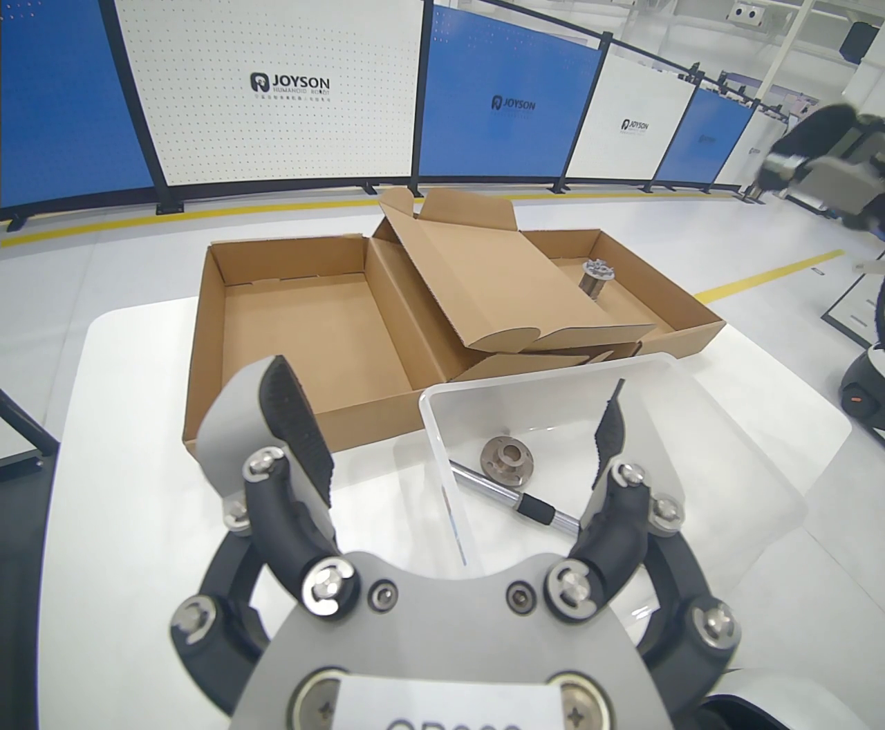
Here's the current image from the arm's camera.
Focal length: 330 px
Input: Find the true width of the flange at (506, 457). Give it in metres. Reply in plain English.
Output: The real width of the flange at (506, 457) is roughly 0.056 metres.
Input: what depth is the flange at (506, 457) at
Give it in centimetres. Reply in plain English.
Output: The z-distance from the camera to the flange at (506, 457) is 34.4 centimetres.
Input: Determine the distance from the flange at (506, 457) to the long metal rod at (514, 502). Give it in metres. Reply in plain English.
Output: The estimated distance from the long metal rod at (514, 502) to the flange at (506, 457) is 0.044 metres.
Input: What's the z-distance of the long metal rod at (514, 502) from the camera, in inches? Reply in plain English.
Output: In camera coordinates, the long metal rod at (514, 502) has a depth of 12.8 inches.
